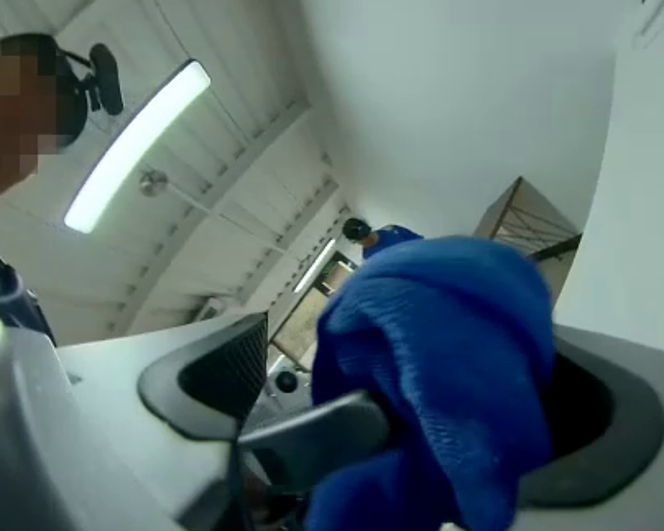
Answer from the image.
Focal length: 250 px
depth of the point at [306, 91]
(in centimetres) Around 189.7 cm.
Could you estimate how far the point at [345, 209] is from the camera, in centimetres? 422.5 cm or so.
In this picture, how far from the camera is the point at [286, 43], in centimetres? 145.7 cm or so.
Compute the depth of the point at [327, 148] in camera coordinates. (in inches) Approximately 107.5 in.
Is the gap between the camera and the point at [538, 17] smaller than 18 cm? nope
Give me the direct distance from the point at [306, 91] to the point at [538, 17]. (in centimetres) 194.4 cm
